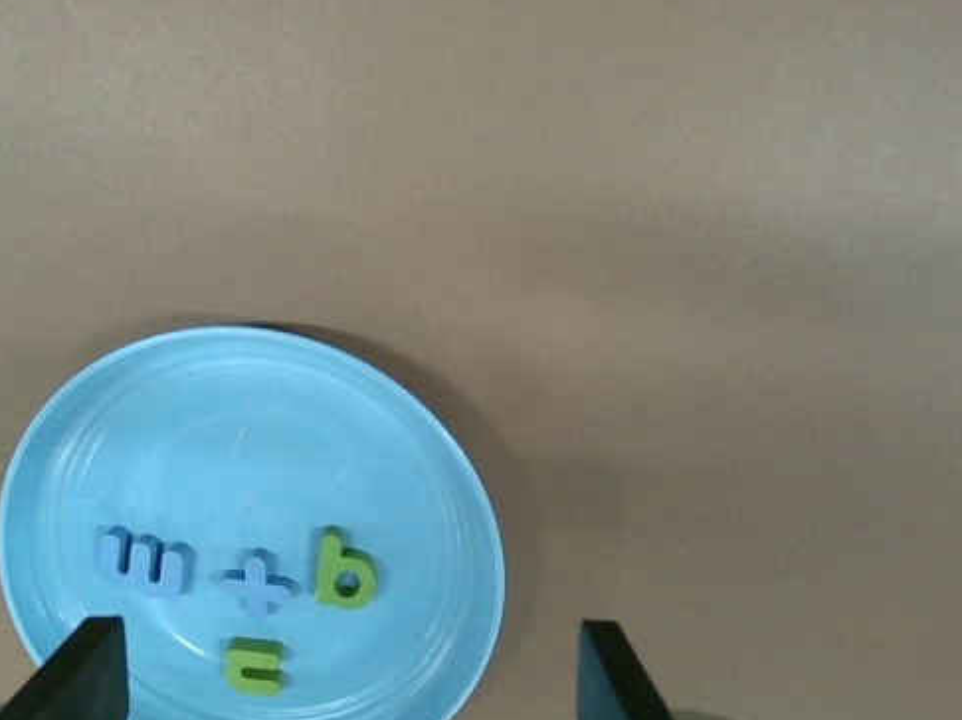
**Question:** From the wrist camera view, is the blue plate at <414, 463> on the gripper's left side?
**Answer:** no

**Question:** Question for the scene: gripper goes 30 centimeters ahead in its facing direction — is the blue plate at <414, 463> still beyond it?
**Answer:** no

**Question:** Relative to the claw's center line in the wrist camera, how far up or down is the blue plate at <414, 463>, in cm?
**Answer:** up by 1.5

